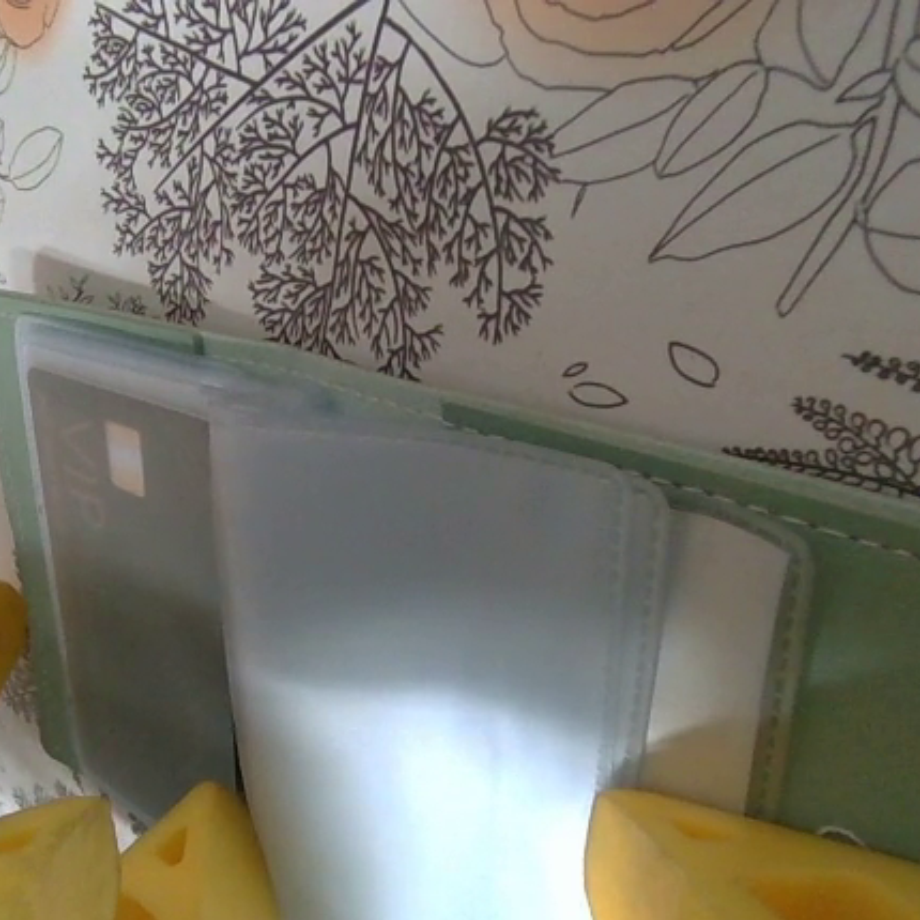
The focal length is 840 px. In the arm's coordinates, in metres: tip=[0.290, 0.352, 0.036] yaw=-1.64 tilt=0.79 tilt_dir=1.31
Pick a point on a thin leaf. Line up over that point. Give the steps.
Thin leaf: at (790, 172)
Going straight down, the gripper lands at: (430, 780)
Offset right in the image ≈ 0.030 m
Offset up in the image ≈ 0.067 m
Image right, in the arm's axes = (cos(yaw), sin(yaw)) = (cos(-1.64), sin(-1.64)) = (-0.069, -0.998)
Image up, in the arm's axes = (-sin(yaw), cos(yaw)) = (0.998, -0.069)
Move = offset right × image right + offset up × image up = 0.030 × (-0.069, -0.998) + 0.067 × (0.998, -0.069) = (0.065, -0.035) m
New position = tip + move = (0.290, 0.352) + (0.065, -0.035) = (0.355, 0.317) m
Length of the move = √(0.065² + (-0.035)²) = 0.074 m
Lined up before moving (within 0.02 m)? 0.074 ≥ 0.02, so no
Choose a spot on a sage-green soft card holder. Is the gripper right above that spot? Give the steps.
Sage-green soft card holder: at (903, 739)
Going straight down, the gripper lands at: (430, 780)
Offset right in the image ≈ 0.046 m
Offset up in the image ≈ 0.020 m
Image right, in the arm's axes = (cos(yaw), sin(yaw)) = (cos(-1.64), sin(-1.64)) = (-0.069, -0.998)
Image up, in the arm's axes = (-sin(yaw), cos(yaw)) = (0.998, -0.069)
Move = offset right × image right + offset up × image up = 0.046 × (-0.069, -0.998) + 0.020 × (0.998, -0.069) = (0.017, -0.047) m
New position = tip + move = (0.290, 0.352) + (0.017, -0.047) = (0.307, 0.305) m
Length of the move = √(0.017² + (-0.047)²) = 0.050 m
Lined up (within 0.02 m)? 0.050 ≥ 0.02, so no
